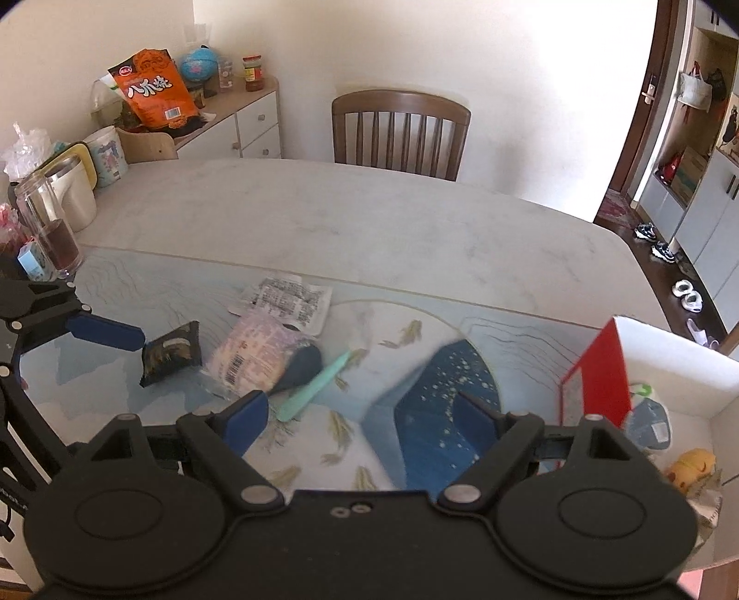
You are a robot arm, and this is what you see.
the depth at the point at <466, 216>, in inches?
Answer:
That's 19.5 in.
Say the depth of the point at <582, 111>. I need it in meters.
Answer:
Depth: 0.837 m.
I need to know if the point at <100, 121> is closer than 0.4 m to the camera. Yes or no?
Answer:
No
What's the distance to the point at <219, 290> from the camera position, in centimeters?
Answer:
About 38.1 cm.
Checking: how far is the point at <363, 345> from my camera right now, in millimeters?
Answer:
It's 339 mm away.
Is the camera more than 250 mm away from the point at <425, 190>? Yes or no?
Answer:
Yes
